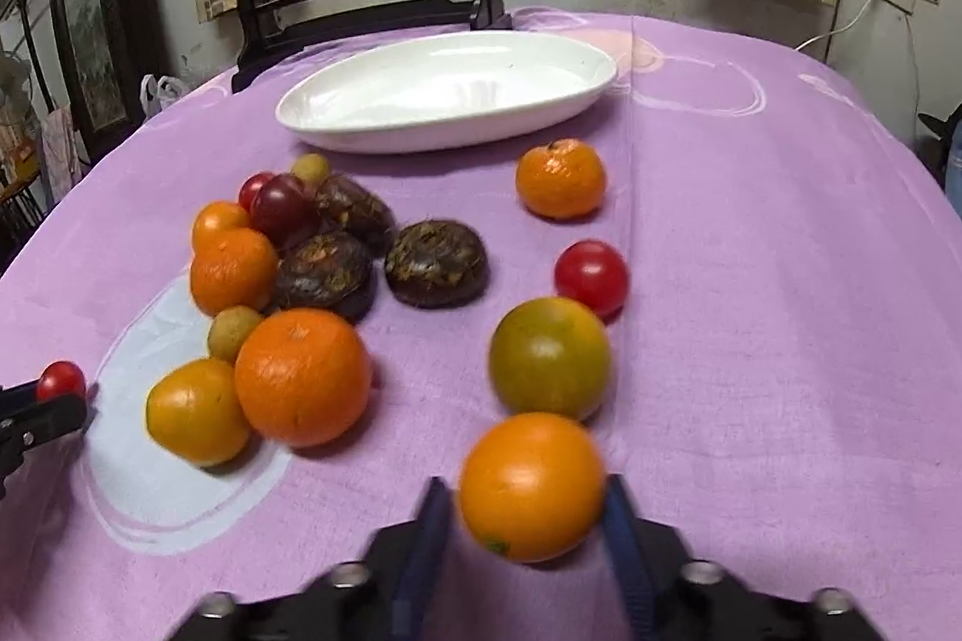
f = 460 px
If the small orange seen at column 533, row 476 and the small red tomato seen at column 591, row 272 were lined up directly in front of the lens without changing how far each is from it, which would stay fully visible, the small red tomato seen at column 591, row 272 or the small orange seen at column 533, row 476?
the small orange
Considering only the small orange seen at column 533, row 476 and the red cherry tomato seen at column 246, row 189, is the small orange seen at column 533, row 476 in the background or the foreground?
the foreground
Which is safer from a crop that removes the bottom part of the photo, the small red tomato seen at column 591, row 272 or the small orange seen at column 533, row 476?
the small red tomato
If we cropped this photo down to only its right half, would the red cherry tomato seen at column 246, row 189 still be in it?
no
Which side of the small orange seen at column 533, row 476, left or right, should a spoon go if it must sit between the small orange seen at column 533, row 476 and the red cherry tomato seen at column 246, row 189 in the picture?
left
